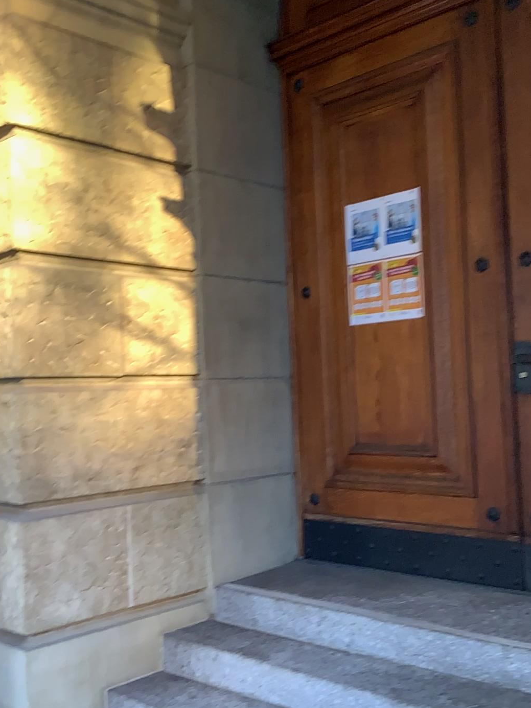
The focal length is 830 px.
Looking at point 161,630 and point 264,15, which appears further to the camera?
point 264,15

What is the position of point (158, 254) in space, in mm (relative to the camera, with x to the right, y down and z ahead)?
(-502, -464, 3877)

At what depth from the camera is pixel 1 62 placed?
3450 mm

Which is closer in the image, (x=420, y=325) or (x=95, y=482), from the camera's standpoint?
(x=95, y=482)

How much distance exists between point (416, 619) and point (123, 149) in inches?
93.8

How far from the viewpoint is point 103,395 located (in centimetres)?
359

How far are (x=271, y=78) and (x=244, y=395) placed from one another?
67.6 inches

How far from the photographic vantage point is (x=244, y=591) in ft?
12.7

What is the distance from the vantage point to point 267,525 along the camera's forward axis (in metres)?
4.27

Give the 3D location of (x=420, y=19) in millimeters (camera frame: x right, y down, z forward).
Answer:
(712, -1537, 3892)

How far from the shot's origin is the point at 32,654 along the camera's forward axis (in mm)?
3227

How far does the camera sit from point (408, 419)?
3.96 m

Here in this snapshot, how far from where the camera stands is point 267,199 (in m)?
4.42

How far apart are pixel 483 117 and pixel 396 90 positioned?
51cm

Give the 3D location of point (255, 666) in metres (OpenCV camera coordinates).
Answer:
(-0.04, 1.26, 3.33)

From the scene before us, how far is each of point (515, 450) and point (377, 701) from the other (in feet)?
4.12

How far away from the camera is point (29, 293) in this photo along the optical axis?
3341 mm

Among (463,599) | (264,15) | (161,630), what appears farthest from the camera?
(264,15)

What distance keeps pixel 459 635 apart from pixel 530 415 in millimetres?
1003

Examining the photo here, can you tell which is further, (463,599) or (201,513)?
(201,513)

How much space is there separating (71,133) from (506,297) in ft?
6.56

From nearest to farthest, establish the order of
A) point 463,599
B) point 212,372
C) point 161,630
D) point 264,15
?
1. point 463,599
2. point 161,630
3. point 212,372
4. point 264,15

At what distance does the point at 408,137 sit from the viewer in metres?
3.98
